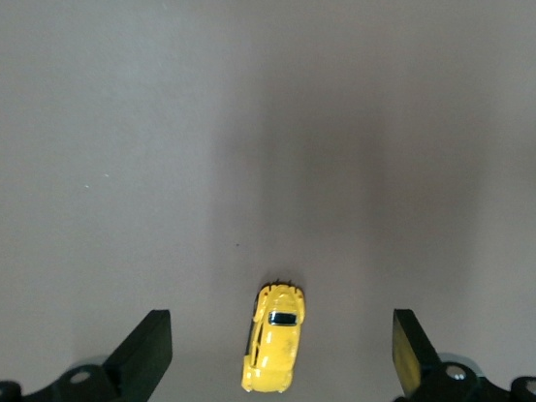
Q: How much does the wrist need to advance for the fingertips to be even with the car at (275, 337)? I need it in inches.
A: Approx. 5.9 in.
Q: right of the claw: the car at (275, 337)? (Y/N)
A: N.
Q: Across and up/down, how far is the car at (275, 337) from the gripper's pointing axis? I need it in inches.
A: 0.6 in left; 3.6 in down.
